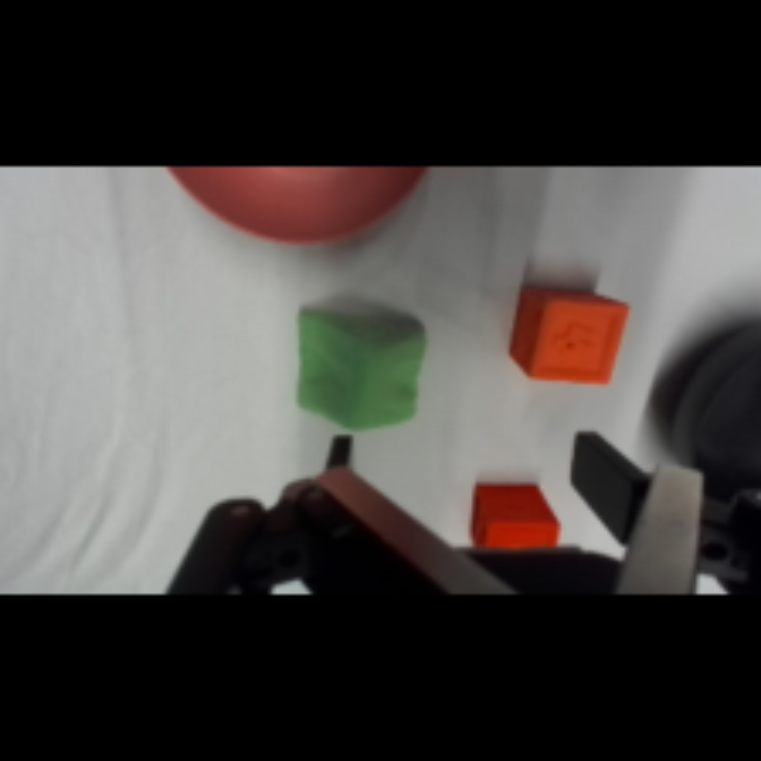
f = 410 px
Prompt: Give the depth of the green triangle at x=358, y=361 relative to the camera. [centimetres]
Response: 27.9 cm

Prompt: Give the depth of the pink bowl at x=297, y=202 relative to the camera. [centimetres]
Response: 27.6 cm

Prompt: Looking at the green triangle at x=358, y=361, how wide is it in centimetres?
Response: 9.1 cm

